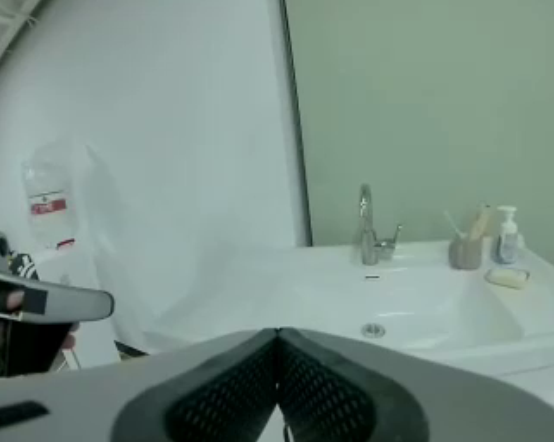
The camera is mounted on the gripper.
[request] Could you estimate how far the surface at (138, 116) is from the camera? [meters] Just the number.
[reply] 1.092
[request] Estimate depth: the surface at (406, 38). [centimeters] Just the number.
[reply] 76.3
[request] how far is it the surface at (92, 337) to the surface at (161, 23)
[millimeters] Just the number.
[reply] 1675
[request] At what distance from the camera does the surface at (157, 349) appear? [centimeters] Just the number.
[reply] 53.7
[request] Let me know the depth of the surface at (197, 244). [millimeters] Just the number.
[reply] 1107
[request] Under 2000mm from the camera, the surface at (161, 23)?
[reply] Yes
